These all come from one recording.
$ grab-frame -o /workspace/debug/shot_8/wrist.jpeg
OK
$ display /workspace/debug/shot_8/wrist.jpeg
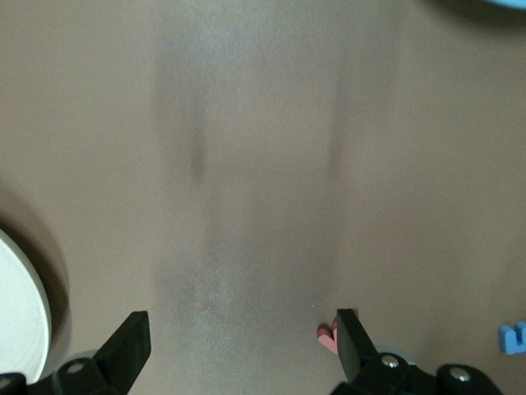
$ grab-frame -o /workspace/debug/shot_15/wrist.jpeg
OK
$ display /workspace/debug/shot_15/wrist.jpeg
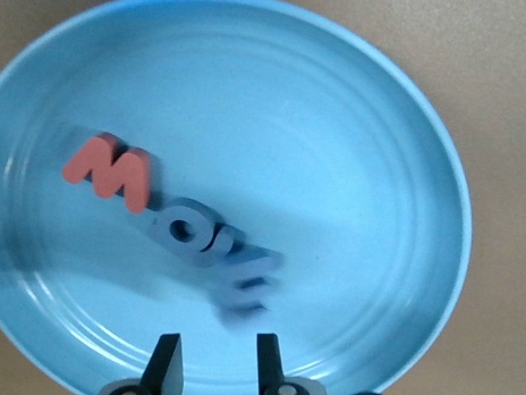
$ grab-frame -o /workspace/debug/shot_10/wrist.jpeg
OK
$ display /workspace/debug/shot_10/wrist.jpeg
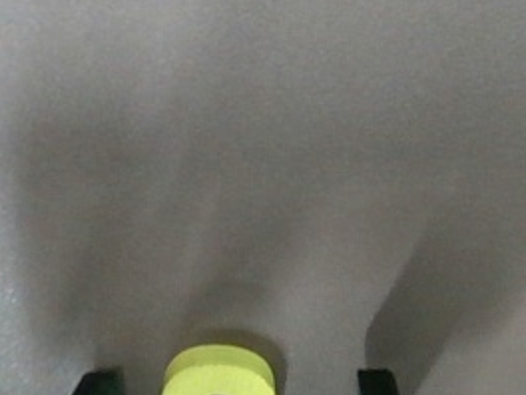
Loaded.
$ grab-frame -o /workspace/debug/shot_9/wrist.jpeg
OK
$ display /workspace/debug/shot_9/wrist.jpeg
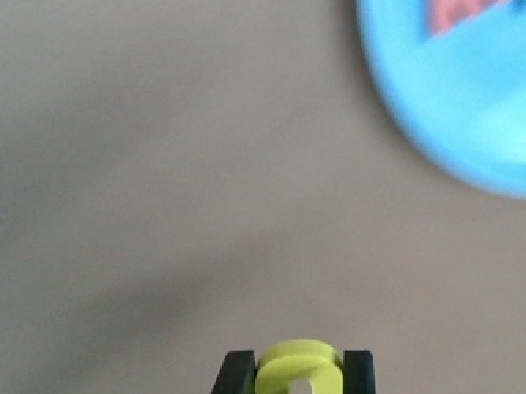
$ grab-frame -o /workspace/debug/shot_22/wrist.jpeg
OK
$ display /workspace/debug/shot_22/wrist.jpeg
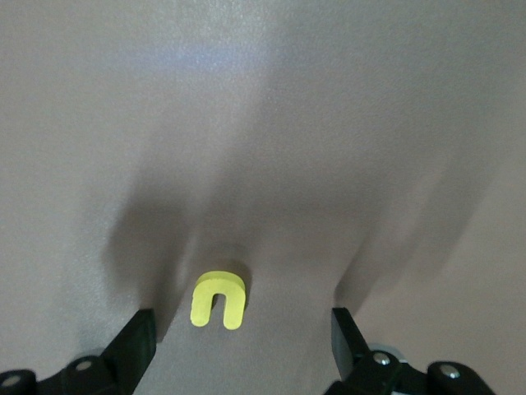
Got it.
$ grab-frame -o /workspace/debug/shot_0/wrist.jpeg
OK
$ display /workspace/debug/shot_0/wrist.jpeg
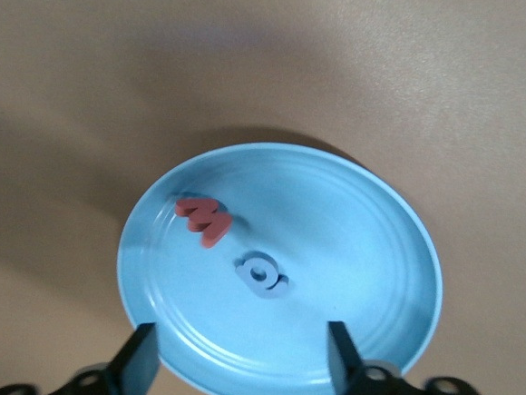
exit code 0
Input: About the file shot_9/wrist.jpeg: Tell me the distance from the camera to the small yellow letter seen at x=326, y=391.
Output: 14.9 centimetres
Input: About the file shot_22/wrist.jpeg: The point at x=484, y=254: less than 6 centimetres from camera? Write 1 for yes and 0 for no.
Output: 0
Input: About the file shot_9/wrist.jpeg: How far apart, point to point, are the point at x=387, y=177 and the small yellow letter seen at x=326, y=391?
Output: 14.1 centimetres
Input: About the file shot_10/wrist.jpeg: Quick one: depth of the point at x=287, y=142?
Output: 14.7 centimetres
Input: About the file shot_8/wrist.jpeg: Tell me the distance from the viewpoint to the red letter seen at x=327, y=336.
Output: 25.7 centimetres
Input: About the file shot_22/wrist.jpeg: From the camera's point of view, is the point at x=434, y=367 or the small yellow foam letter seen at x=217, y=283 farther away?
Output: the small yellow foam letter seen at x=217, y=283
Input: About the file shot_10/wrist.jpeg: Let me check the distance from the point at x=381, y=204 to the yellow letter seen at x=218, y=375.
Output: 4.6 centimetres
